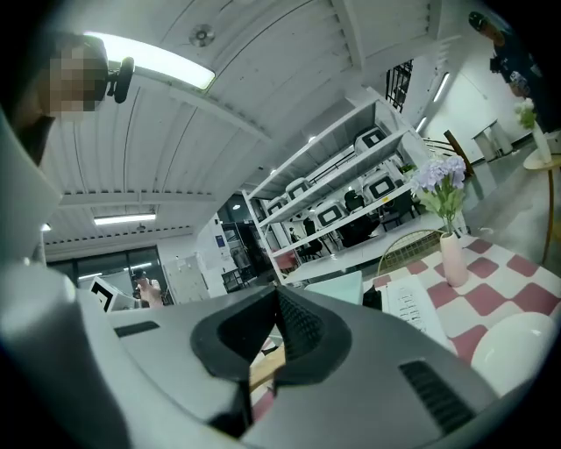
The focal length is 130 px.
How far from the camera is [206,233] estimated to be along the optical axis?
15.025 feet

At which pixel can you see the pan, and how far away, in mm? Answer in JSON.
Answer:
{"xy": [337, 287], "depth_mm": 292}

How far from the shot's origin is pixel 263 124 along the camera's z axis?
6.140ft

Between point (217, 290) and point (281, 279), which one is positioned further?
point (217, 290)

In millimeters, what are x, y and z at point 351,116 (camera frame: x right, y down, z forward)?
(690, -1009, 958)

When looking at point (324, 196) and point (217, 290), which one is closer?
point (324, 196)

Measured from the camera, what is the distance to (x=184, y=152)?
1.636 m

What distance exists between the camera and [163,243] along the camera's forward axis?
328.3 cm

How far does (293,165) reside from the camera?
1.467 metres

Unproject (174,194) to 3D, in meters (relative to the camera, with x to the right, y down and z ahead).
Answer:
(-2.153, -0.592, 2.301)

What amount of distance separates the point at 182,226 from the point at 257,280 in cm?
337.1

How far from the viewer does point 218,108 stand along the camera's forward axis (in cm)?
115.8

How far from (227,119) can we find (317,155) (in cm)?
121.5

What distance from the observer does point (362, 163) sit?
3.605ft

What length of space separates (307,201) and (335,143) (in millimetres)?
766

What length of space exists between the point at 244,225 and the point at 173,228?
2.979m

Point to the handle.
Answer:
(266, 367)

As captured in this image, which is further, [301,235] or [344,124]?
[301,235]

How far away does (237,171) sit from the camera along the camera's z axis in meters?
2.585
